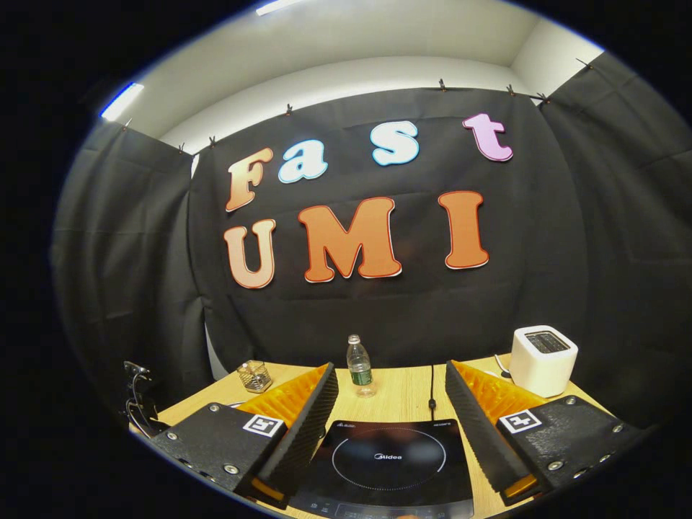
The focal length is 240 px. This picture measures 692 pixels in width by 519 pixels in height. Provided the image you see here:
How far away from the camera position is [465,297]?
2.166 feet

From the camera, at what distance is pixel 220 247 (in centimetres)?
97.1

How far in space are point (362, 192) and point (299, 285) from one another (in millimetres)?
438

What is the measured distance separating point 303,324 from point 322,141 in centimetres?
83.4

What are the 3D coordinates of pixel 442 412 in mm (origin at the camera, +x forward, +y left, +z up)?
(382, -200, -403)

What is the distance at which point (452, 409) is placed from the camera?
1.256 feet

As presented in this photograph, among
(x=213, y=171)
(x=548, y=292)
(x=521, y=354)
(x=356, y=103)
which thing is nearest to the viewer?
(x=521, y=354)

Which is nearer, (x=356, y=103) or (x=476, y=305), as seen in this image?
(x=476, y=305)

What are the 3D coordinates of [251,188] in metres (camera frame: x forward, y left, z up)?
(0.927, 0.437, 0.355)

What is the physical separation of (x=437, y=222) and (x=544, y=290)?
1.574 ft

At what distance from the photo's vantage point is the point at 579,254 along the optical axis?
511mm

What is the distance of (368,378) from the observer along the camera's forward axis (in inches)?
20.66

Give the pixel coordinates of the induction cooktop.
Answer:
[386, 460]

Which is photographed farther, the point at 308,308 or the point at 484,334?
the point at 308,308

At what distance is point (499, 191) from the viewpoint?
0.63m

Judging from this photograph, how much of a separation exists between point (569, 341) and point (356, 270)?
676mm

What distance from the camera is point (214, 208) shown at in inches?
39.15

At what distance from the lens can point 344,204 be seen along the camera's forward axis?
0.79 m
